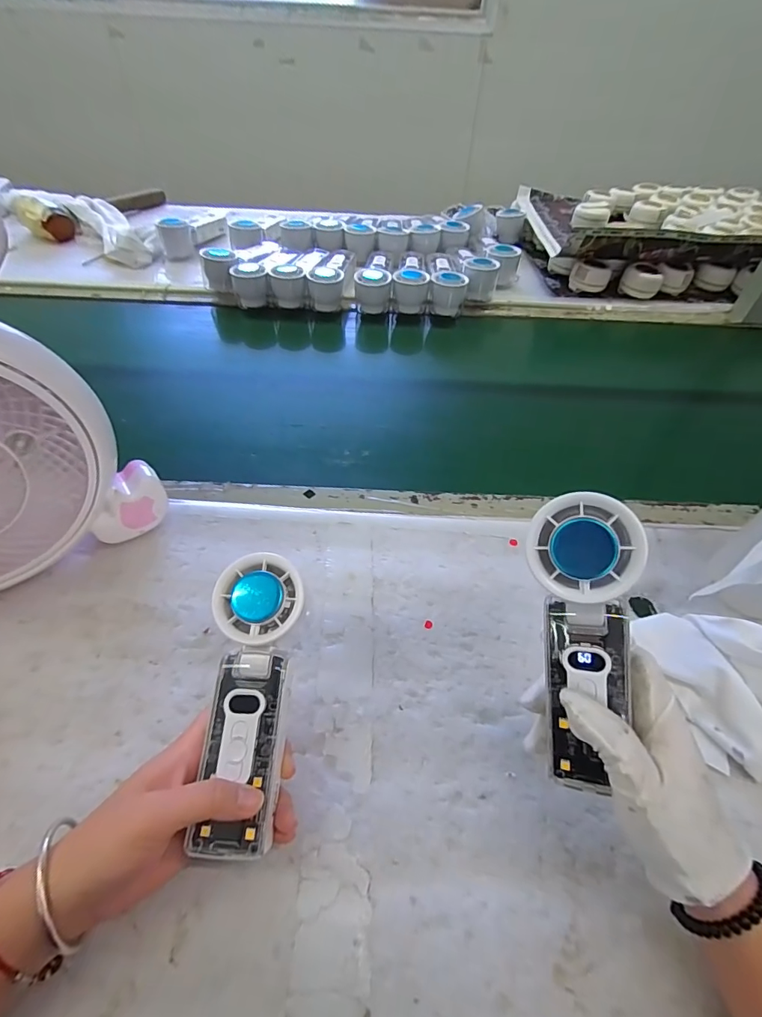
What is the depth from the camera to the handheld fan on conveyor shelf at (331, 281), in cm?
75.7
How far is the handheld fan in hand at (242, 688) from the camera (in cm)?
28.0
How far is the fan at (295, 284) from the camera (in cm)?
75.1
